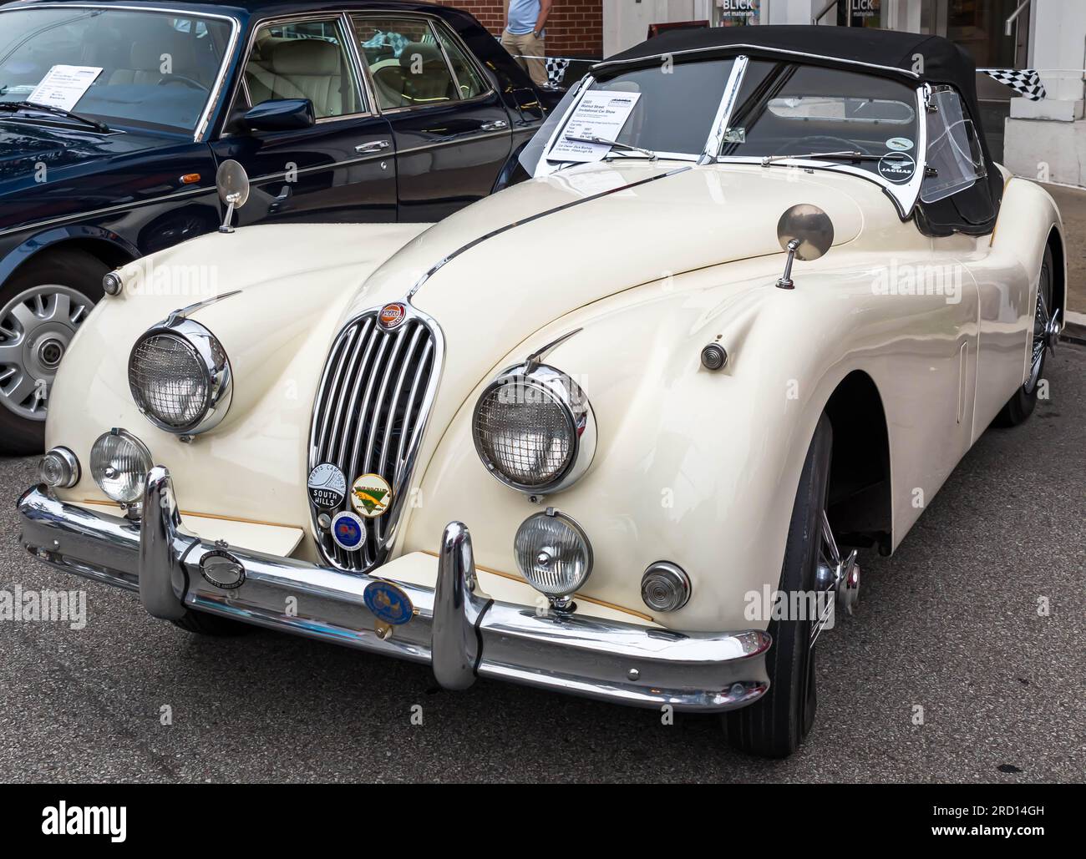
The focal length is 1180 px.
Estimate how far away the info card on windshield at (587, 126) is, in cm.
426.2
